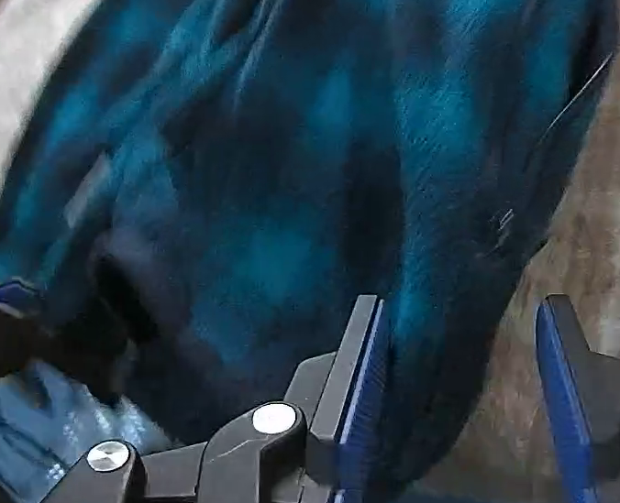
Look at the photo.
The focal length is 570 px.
which is deeper the spot at pixel 507,428 or the spot at pixel 614,451 spot at pixel 507,428
the spot at pixel 581,393 vs the spot at pixel 239,390, which is further away spot at pixel 239,390
The spot at pixel 84,59 vs the spot at pixel 238,442: how much deeper into the scene is the first (inches)? Just the number. 6.0
camera to the spot at pixel 599,440 distance pls
Answer in inches. Just the number. 2.9
how far between the spot at pixel 239,390 and the spot at pixel 84,59
Answer in inches. Just the number. 6.7
